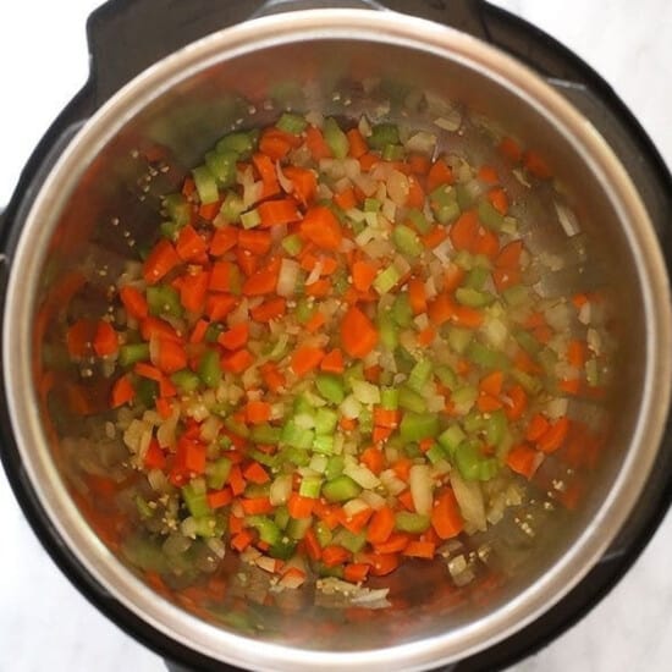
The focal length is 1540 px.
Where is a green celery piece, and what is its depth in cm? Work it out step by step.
Position in the image: (210, 368)
Edge pixels: (209, 350), (210, 386)
Size in pixels = sqrt((210 - 209)^2 + (386 - 350)^2) = 36 px
True size: about 1.5 cm
Depth = focal length * true size / size in pixels = 1540 * 1.5 / 36 = 64.2 cm
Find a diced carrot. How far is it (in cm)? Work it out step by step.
Position in the image: (357, 334)
Edge pixels: (352, 306), (362, 356)
Size in pixels = sqrt((362 - 352)^2 + (356 - 306)^2) = 51 px
True size: about 2.1 cm
Depth = focal length * true size / size in pixels = 1540 * 2.1 / 51 = 63.4 cm
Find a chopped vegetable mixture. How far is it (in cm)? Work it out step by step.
Position in the image: (335, 354)
Edge pixels: (137, 486), (547, 175)
Size in pixels = sqrt((547 - 137)^2 + (486 - 175)^2) = 515 px
True size: about 21.1 cm
Depth = focal length * true size / size in pixels = 1540 * 21.1 / 515 = 63.1 cm
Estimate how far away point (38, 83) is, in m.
0.635
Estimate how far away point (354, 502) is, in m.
0.627
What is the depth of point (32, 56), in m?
0.635
